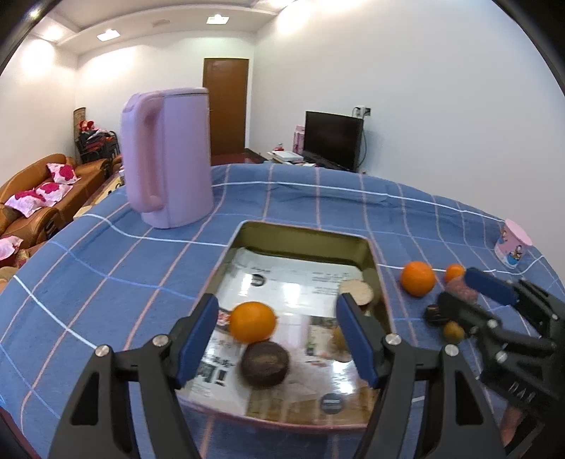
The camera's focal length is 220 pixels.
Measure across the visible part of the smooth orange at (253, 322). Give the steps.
True size ≈ 3.8 cm
Edge pixels: (228, 322), (277, 322)
Size in pixels = 277 − 228 = 49 px
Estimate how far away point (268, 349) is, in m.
0.14
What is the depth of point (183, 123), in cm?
24.6
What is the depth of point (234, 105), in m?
3.54
